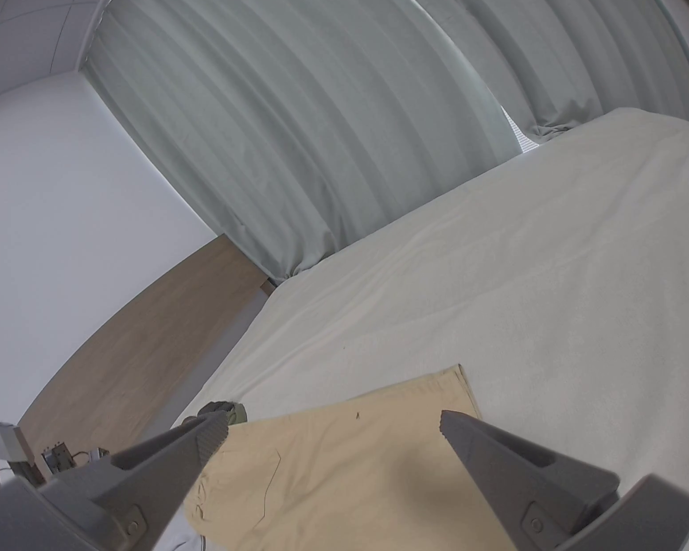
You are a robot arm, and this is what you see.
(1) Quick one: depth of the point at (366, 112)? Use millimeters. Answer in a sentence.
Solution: The distance from the camera to the point at (366, 112) is 804 mm.
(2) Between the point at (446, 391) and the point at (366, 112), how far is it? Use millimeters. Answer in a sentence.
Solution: The actual distance between the point at (366, 112) and the point at (446, 391) is close to 958 mm.
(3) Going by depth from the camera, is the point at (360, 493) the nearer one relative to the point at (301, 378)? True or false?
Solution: True.
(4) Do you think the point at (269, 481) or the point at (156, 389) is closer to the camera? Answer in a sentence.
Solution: Checking the point at (269, 481) against the point at (156, 389), the one with less depth is the point at (269, 481).
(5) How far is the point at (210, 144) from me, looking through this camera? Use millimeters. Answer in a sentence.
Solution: In camera coordinates, the point at (210, 144) has a depth of 1011 mm.
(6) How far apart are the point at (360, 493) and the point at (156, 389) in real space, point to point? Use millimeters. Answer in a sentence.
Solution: A string stretched from the point at (360, 493) to the point at (156, 389) would measure 942 mm.
